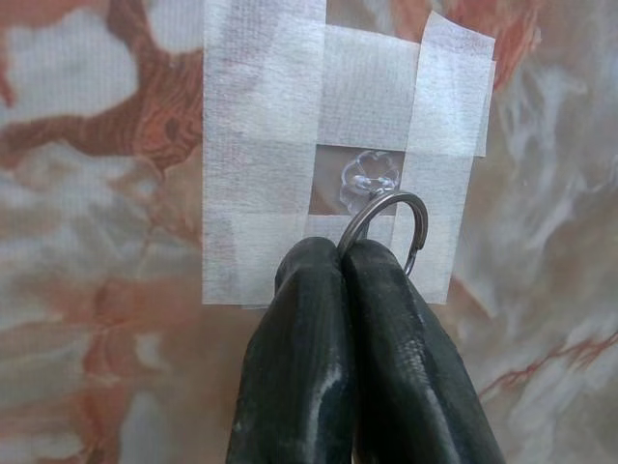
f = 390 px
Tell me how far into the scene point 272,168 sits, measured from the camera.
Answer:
11.8 centimeters
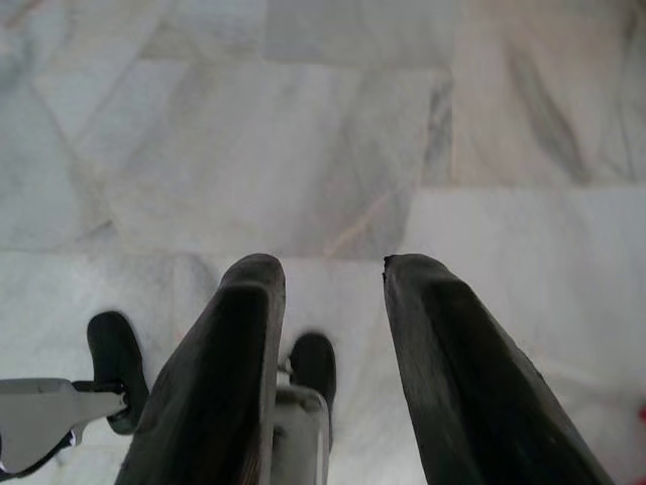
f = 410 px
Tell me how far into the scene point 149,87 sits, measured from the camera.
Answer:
68.1 centimeters
